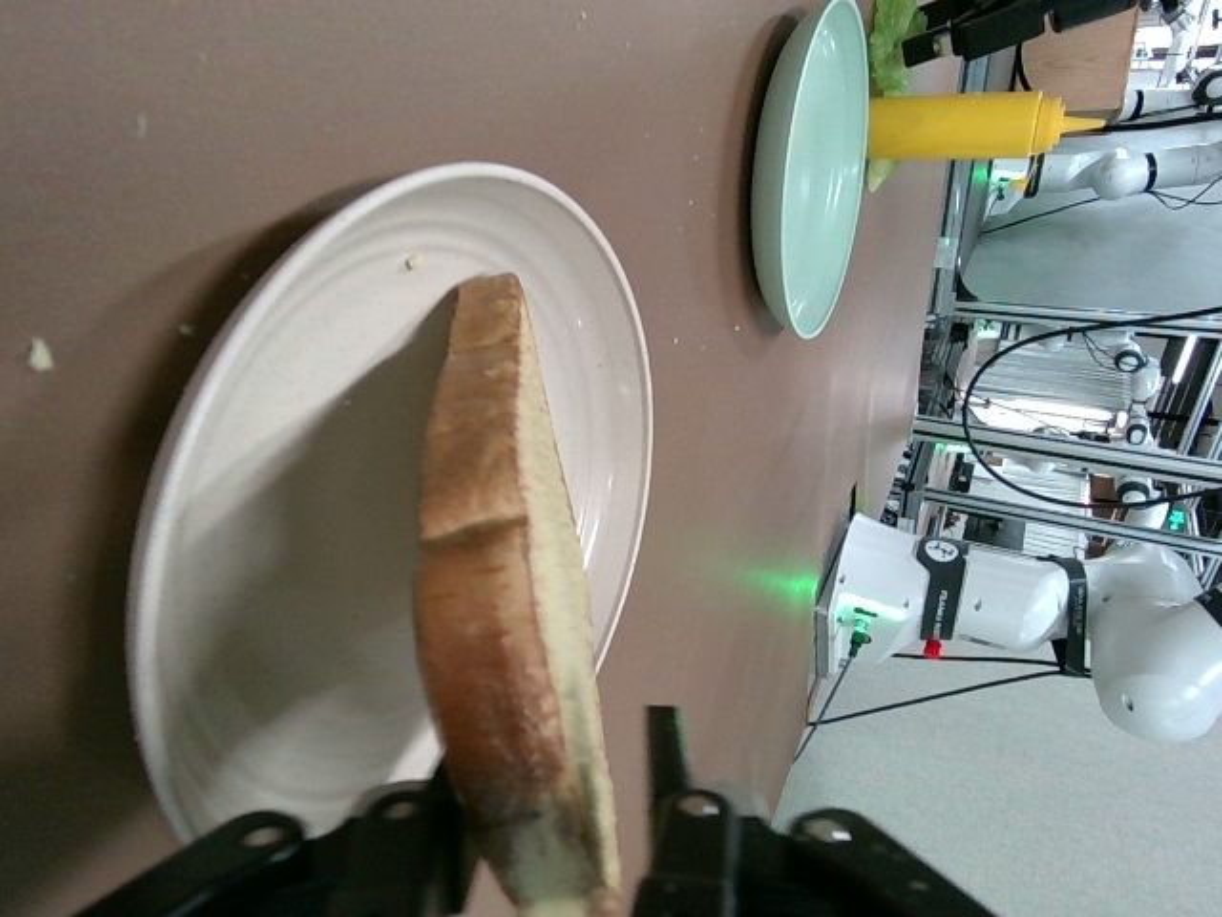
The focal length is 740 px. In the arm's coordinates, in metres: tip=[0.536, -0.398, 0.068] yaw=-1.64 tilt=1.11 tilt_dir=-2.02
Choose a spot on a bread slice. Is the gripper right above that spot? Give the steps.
Bread slice: at (503, 591)
Spot straight below the gripper: (350, 657)
Gap right in the picture ≈ -0.029 m, ignoring height (the point only appears right of the landing spot because of the viewpoint)
Gap up in the picture ≈ 0.061 m
Picture right, in the arm's axes = (cos(yaw), sin(yaw)) = (cos(-1.64), sin(-1.64)) = (-0.069, -0.998)
Picture up, in the arm's axes = (-sin(yaw), cos(yaw)) = (0.998, -0.069)
Move = gap right * picture right + gap up * picture up = -0.029 * (-0.069, -0.998) + 0.061 * (0.998, -0.069) = (0.063, 0.025) m
New position = tip + move = (0.536, -0.398) + (0.063, 0.025) = (0.599, -0.373) m
Length of the move = sqrt(0.063^2 + 0.025^2) = 0.068 m
Lined up (within 0.02 m)? 0.068 >= 0.02, so no
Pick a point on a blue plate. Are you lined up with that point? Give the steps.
Blue plate: at (808, 176)
Spot straight below the gripper: (350, 657)
Gap right in the picture ≈ 0.431 m
Gap up in the picture ≈ 0.095 m
Picture right, in the arm's axes = (cos(yaw), sin(yaw)) = (cos(-1.64), sin(-1.64)) = (-0.069, -0.998)
Picture up, in the arm's axes = (-sin(yaw), cos(yaw)) = (0.998, -0.069)
Move = gap right * picture right + gap up * picture up = 0.431 * (-0.069, -0.998) + 0.095 * (0.998, -0.069) = (0.065, -0.437) m
New position = tip + move = (0.536, -0.398) + (0.065, -0.437) = (0.601, -0.835) m
Length of the move = sqrt(0.065^2 + (-0.437)^2) = 0.442 m
Lined up (within 0.02 m)? 0.442 >= 0.02, so no
